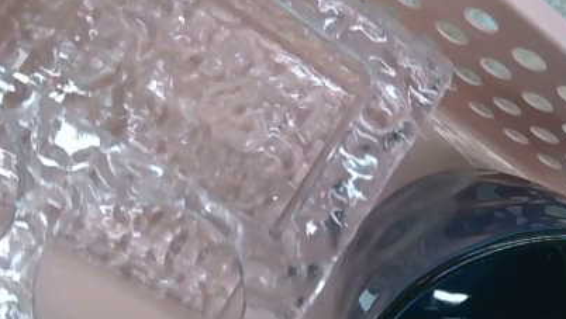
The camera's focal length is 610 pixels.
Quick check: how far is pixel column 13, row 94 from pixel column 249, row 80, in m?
0.067 meters or so.
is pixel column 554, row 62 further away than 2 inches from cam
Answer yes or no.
Yes
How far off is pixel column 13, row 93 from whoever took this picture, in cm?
Close to 18.4 centimeters.
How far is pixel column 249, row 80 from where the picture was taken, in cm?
About 19.5 centimeters from the camera.
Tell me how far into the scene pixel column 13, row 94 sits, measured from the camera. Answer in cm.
About 18.5 centimeters from the camera.
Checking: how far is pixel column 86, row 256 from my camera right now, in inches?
Approximately 7.5 inches.
